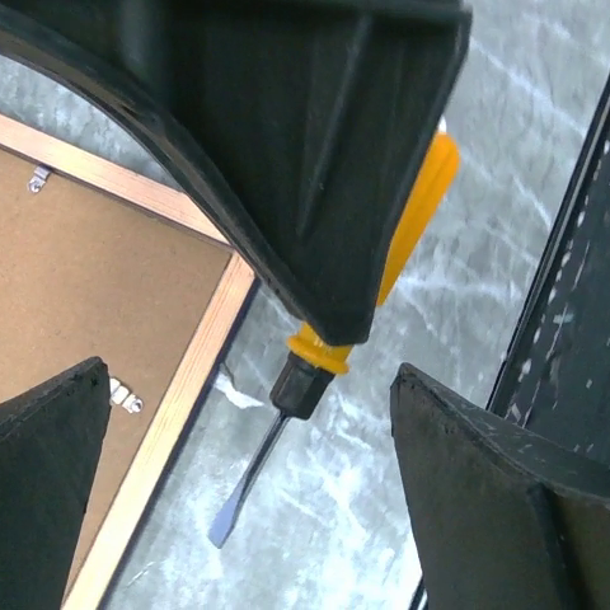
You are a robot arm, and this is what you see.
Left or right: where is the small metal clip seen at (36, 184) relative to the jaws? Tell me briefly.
To grasp the small metal clip seen at (36, 184), the jaws have to slide left.
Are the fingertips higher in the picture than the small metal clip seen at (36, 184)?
No.
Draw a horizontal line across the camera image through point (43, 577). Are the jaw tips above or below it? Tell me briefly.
In the camera image, the jaw tips are above point (43, 577).
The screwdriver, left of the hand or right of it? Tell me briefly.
Horizontally, the screwdriver is offset from the gripper to the right.
